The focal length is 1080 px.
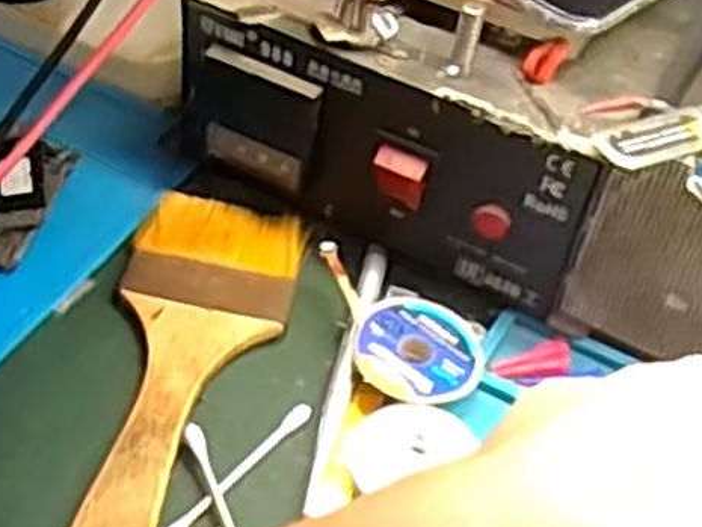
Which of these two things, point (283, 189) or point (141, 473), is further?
point (283, 189)

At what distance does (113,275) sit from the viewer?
0.400 metres

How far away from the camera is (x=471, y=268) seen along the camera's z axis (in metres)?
0.396

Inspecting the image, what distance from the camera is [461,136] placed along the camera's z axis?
0.363 meters

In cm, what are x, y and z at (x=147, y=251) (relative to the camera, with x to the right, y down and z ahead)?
(-7.8, -0.5, 40.5)

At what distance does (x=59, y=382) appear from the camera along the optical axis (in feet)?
1.187

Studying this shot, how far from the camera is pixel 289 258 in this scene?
0.410 meters

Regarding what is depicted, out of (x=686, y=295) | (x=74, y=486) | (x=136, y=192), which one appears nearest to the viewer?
(x=74, y=486)

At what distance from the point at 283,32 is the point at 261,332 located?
0.351 ft

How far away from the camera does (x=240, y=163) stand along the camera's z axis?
0.412 m

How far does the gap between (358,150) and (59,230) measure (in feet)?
0.394

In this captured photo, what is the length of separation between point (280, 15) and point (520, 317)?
140mm

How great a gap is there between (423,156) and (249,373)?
0.096 meters

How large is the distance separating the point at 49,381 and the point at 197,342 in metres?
0.052

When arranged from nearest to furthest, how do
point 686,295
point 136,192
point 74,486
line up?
point 74,486 < point 686,295 < point 136,192

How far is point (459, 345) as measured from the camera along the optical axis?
0.380 m

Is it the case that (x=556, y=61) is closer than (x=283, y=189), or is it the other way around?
(x=556, y=61)

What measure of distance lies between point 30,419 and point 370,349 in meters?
0.116

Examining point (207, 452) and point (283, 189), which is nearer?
point (207, 452)

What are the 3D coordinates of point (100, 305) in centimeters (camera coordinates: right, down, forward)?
(-9.2, 1.5, 38.9)

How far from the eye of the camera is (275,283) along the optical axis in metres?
0.402

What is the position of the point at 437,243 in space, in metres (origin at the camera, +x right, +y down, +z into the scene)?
(0.031, -0.007, 0.397)

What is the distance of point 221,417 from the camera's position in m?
0.359
